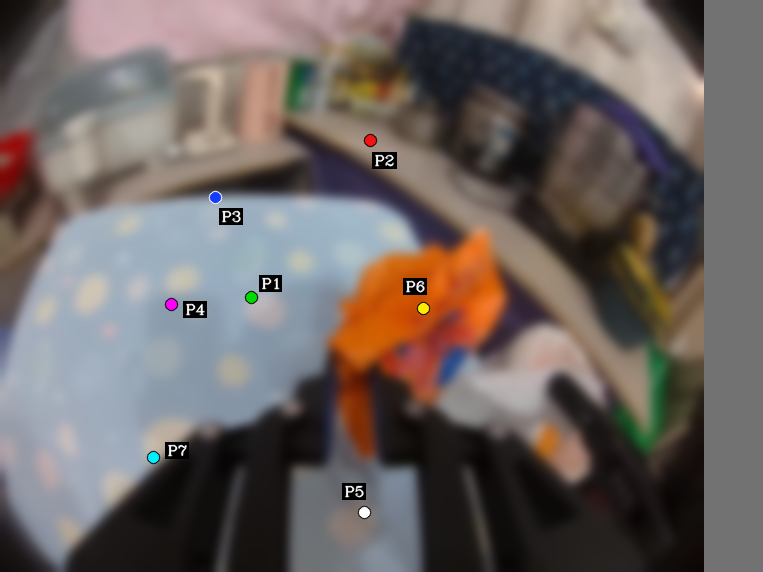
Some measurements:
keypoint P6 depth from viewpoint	14 cm.
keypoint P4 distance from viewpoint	26 cm.
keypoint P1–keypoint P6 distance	22 cm.
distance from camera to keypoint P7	16 cm.
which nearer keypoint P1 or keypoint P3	Keypoint P1.
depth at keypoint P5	18 cm.
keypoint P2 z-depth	67 cm.
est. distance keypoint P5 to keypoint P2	77 cm.
